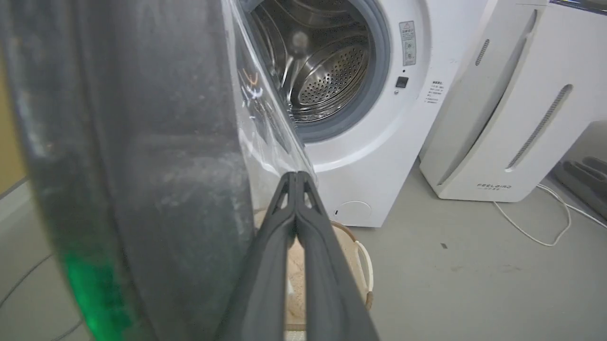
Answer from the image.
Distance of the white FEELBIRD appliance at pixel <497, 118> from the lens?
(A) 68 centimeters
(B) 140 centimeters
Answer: A
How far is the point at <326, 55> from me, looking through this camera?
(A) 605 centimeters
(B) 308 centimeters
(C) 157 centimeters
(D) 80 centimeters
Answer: D
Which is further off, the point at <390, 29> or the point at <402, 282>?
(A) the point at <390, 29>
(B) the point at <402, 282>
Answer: B
